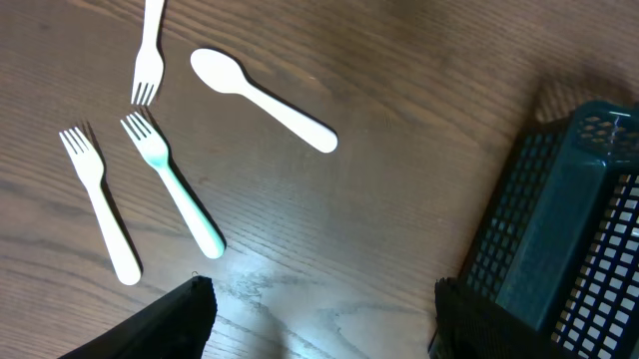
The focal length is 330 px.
Horizontally, the large white spoon located at 216,68 falls on this side of the gripper in the photo: left
Decreasing the gripper's distance from the white fork located at 85,158 requires a lateral move to the left.
The answer for where the white fork located at 85,158 is vertically in the image relative to the large white spoon located at 216,68 is down.
